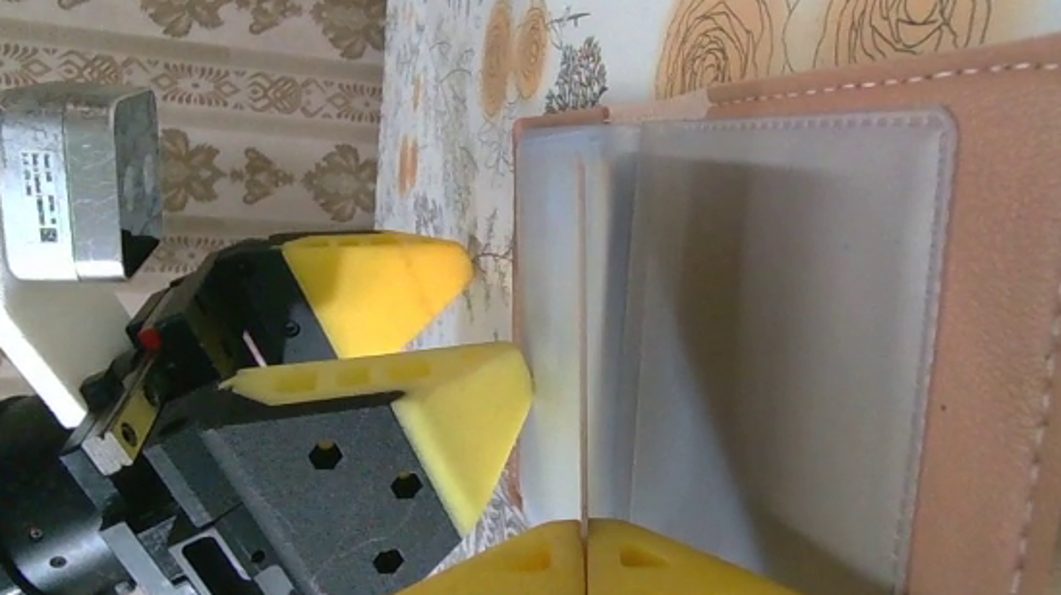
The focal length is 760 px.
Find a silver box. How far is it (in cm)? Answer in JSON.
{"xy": [70, 180], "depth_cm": 16.2}
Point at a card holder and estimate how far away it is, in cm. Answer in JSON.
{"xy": [1034, 391], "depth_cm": 6.2}
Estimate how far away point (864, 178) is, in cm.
8.1
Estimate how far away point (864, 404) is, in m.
0.081
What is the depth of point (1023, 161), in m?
0.062
